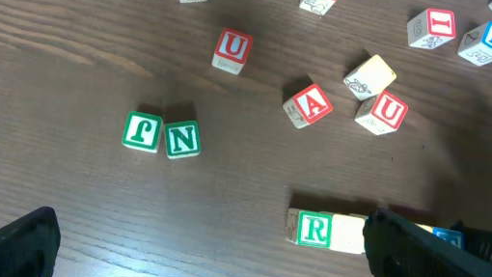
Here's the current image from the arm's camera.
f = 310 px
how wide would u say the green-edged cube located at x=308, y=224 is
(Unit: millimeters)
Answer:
38
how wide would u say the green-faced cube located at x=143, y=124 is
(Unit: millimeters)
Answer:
30
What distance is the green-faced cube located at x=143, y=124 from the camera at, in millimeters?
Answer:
273
